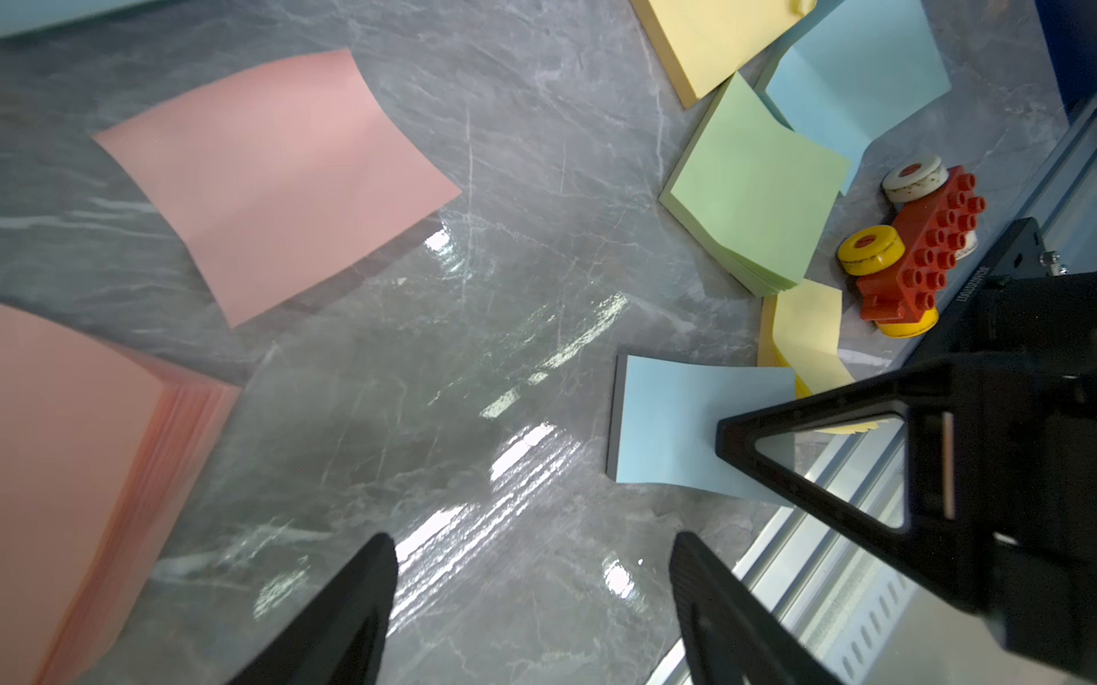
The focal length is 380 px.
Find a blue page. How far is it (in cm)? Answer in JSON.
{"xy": [672, 401], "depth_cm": 17.4}
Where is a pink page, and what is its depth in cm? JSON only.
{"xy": [272, 162], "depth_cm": 12.7}
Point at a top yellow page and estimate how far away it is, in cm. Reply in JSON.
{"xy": [706, 36], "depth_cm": 18.3}
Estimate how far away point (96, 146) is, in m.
0.113
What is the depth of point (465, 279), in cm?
15.1
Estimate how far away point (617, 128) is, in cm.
17.8
